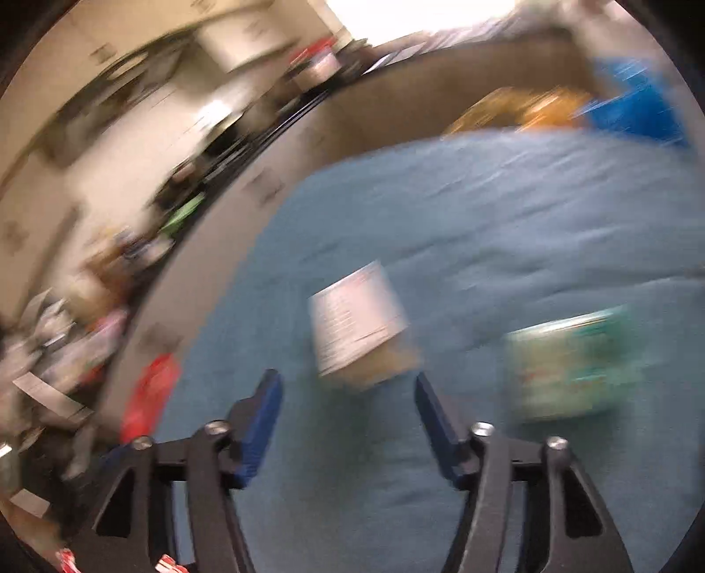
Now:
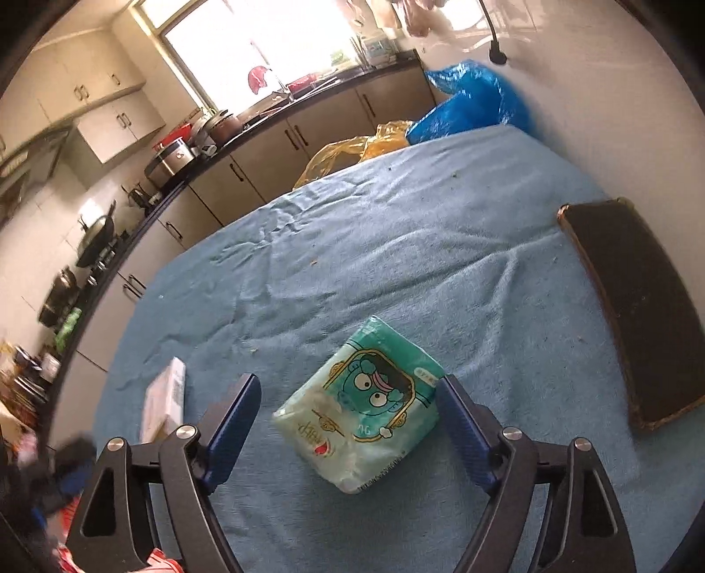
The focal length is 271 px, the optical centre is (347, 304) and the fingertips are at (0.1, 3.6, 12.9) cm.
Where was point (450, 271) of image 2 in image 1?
[653, 277]
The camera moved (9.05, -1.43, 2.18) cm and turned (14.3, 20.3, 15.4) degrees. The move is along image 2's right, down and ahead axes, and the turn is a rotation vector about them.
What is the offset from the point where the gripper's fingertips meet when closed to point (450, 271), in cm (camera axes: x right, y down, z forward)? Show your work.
In image 1: (653, 277)
Lens distortion: too large to triangulate
Depth ≈ 16.6 cm
Right of the camera ≈ 6.7 cm
Down from the camera ≈ -2.1 cm
Offset = (right, down, depth) - fingertips = (6.7, -2.1, 16.6) - (0.1, 3.6, 12.9) = (6.6, -5.7, 3.7) cm
Between the fingers? no
